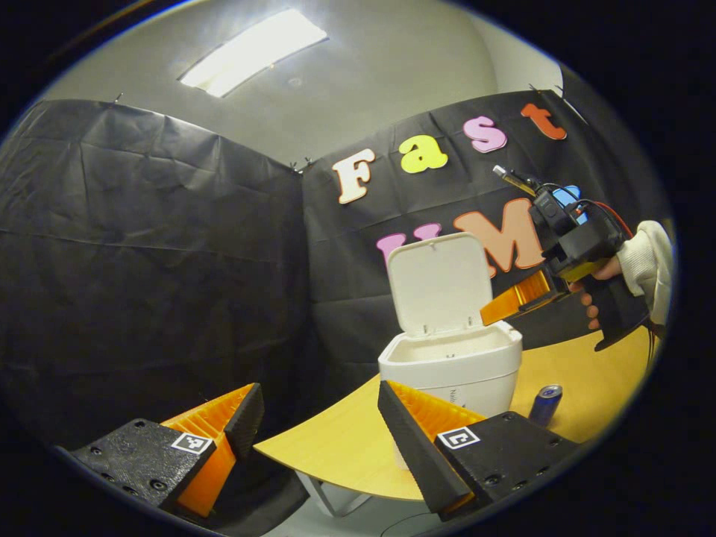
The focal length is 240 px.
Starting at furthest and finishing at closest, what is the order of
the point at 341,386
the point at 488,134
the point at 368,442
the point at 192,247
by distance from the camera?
the point at 341,386, the point at 488,134, the point at 192,247, the point at 368,442

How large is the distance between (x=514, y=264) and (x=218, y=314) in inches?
43.41

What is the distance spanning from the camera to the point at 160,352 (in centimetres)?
44.2

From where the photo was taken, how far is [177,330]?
0.511 m

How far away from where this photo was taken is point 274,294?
37.45 inches

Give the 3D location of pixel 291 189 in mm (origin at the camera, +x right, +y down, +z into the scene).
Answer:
(-358, -502, 1211)

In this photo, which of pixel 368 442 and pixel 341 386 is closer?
pixel 368 442

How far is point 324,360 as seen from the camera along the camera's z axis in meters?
1.235

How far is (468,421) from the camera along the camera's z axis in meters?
0.078

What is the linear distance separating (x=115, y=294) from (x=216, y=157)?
2.301ft

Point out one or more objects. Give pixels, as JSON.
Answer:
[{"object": "pop can", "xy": [545, 404]}, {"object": "desk", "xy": [333, 455]}]

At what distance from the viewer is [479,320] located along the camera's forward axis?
41.7 centimetres

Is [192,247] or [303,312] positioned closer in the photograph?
[192,247]

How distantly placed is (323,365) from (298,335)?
31.0cm

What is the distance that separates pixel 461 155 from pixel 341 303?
1003 mm

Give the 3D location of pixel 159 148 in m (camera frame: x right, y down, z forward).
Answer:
(-0.632, -0.469, 0.475)

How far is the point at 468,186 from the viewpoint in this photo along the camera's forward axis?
0.872m

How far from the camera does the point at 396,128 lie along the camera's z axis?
101.4 cm
